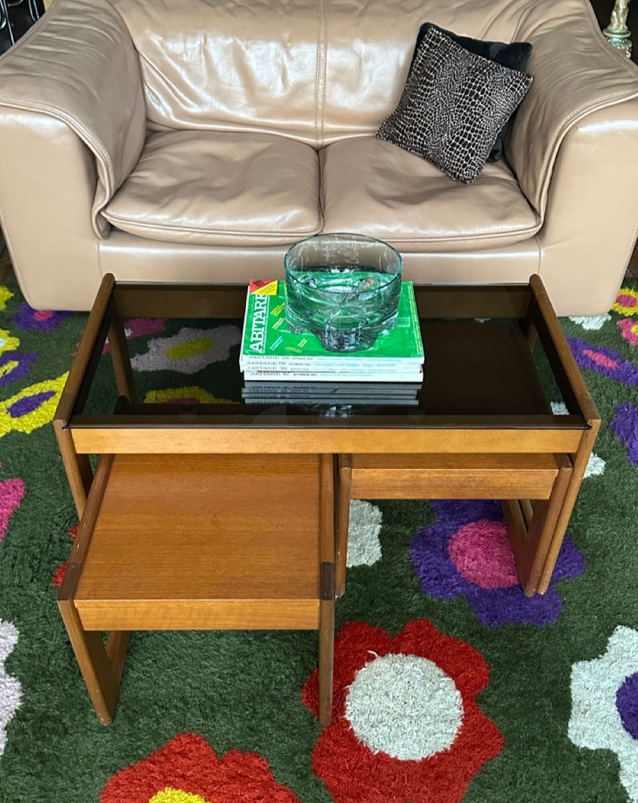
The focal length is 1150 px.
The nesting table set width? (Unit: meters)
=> approximately 0.90 m
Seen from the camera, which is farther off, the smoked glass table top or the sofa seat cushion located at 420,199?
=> the sofa seat cushion
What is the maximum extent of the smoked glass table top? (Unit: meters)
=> approximately 0.88 m
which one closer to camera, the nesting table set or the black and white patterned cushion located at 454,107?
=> the nesting table set
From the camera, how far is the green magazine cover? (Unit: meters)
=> approximately 2.01 m
